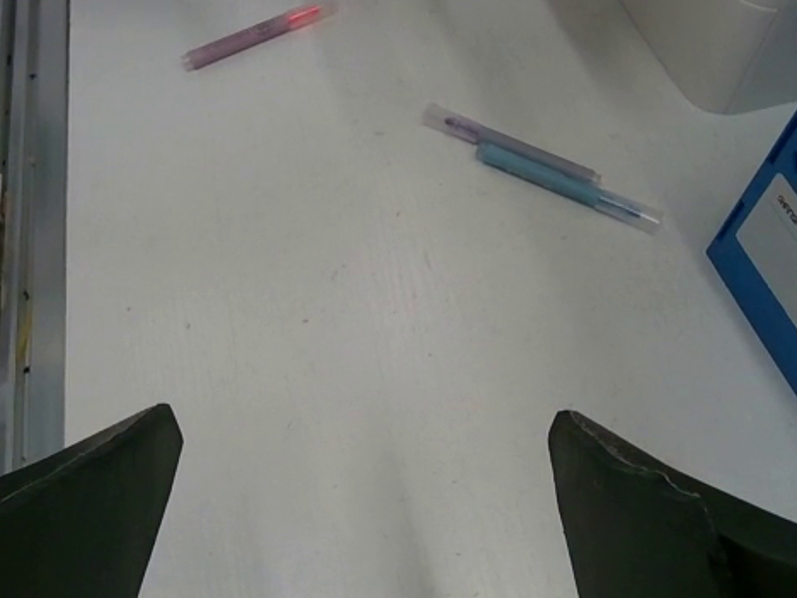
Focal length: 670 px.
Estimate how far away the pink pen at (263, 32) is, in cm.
49.8
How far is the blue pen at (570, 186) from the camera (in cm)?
40.0
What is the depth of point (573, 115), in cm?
43.6
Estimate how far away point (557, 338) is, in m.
0.363
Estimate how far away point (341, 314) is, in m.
0.374
